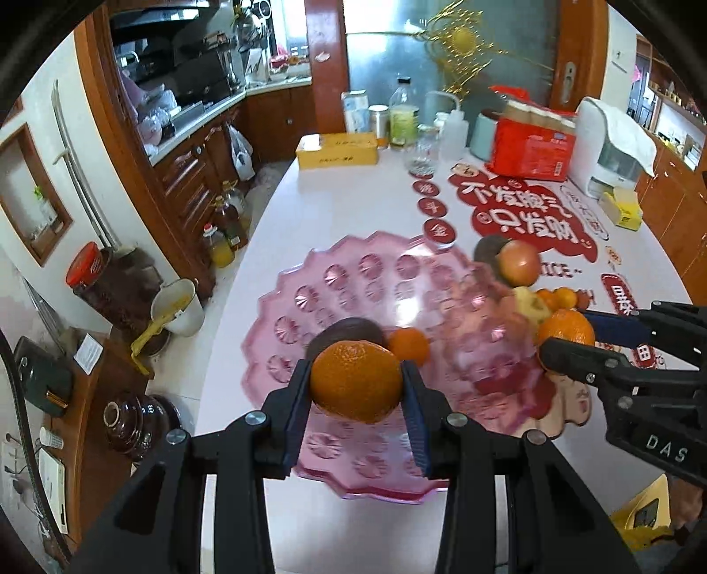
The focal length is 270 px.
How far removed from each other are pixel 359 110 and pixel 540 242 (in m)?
0.528

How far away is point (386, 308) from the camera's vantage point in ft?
1.049

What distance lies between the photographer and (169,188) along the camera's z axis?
98.1 cm

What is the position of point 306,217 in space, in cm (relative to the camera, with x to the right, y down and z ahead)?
(-7.9, -14.2, 45.4)

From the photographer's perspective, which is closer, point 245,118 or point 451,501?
point 451,501

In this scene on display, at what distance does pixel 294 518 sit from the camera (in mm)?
196

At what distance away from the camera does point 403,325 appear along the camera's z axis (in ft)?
1.031

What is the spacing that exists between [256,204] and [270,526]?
6.166 ft

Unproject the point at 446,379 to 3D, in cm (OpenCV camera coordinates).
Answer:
(10.3, 8.6, 27.4)

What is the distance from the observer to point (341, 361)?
0.342 feet

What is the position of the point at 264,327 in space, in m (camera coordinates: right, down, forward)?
(-0.086, 0.027, 0.258)

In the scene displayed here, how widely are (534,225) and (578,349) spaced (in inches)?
17.45

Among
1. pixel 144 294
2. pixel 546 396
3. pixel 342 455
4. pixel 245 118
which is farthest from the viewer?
pixel 245 118

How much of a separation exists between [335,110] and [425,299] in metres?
0.589

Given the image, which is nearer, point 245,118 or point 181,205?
point 181,205

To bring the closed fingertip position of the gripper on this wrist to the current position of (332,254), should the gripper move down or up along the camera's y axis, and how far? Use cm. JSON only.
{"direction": "up", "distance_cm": 8.6}

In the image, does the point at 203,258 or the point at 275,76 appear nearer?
the point at 203,258

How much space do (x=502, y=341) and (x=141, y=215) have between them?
123.4 cm

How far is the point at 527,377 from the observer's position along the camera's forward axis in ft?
0.668

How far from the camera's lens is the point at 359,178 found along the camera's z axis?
52.8cm

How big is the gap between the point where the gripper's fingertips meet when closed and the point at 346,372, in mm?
30

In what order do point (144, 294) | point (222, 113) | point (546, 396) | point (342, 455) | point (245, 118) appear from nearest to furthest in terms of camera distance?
point (342, 455), point (546, 396), point (144, 294), point (222, 113), point (245, 118)

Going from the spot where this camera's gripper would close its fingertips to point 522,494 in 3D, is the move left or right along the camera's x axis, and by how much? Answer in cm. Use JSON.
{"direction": "right", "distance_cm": 4.7}

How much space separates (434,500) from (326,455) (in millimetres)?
122

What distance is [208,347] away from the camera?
1.130 metres

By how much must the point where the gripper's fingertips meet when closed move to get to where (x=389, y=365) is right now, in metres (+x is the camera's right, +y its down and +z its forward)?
(0.015, -0.008, -0.023)

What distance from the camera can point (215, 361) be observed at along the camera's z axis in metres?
0.300
